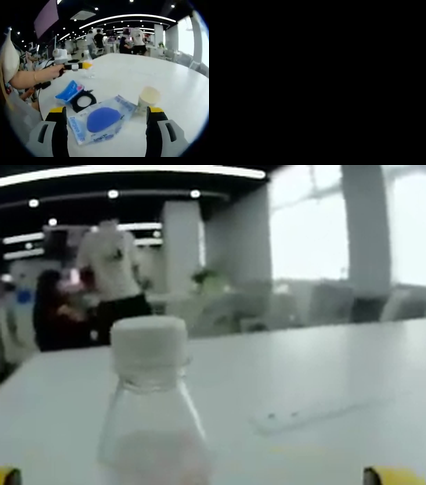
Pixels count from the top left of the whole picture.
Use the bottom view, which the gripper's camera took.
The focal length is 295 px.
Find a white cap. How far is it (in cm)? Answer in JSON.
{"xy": [149, 346], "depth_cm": 11.1}
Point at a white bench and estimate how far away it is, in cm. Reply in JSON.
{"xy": [400, 383], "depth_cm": 45.9}
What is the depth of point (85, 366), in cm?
68.7
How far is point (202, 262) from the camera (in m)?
5.603
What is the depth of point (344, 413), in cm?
37.6
